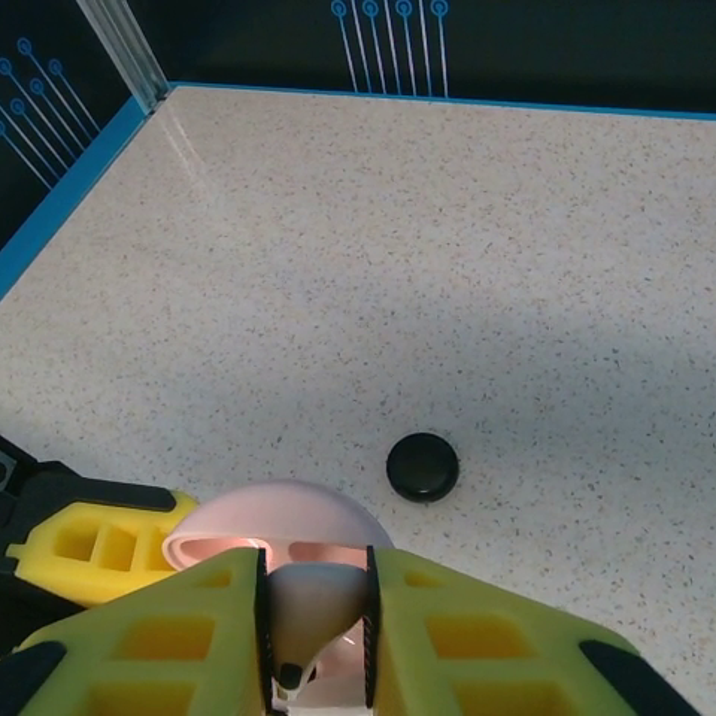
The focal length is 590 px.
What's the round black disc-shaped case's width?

1.9 inches

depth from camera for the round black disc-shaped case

15.5 inches

